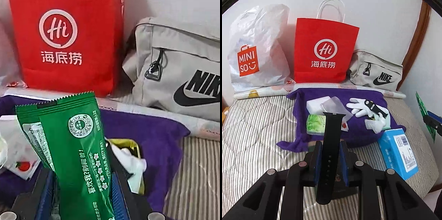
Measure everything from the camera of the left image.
What's the distance from my viewpoint to the green snack packet located at (81, 198)?
A: 10.7 centimetres
B: 26.3 centimetres
C: 16.8 centimetres
A
Guess how far the spot at (130, 18) is from the lens.
A: 23.1 centimetres
B: 50.5 centimetres
B
Hey, which is nearer the camera, the spot at (26, 116) or the spot at (117, 91)?
A: the spot at (117, 91)
B: the spot at (26, 116)
B
Q: distance between the spot at (0, 105) and the spot at (117, 91)?
A: 12.9 centimetres
B: 26.7 centimetres
B
Need the camera-distance difference: the spot at (0, 105) minus the spot at (81, 219).
A: 110.4 centimetres
B: 31.6 centimetres
C: 206.4 centimetres
D: 59.1 centimetres
B
Which has more distance from the camera: the spot at (26, 210) or the spot at (171, 172)?
A: the spot at (171, 172)
B: the spot at (26, 210)
A
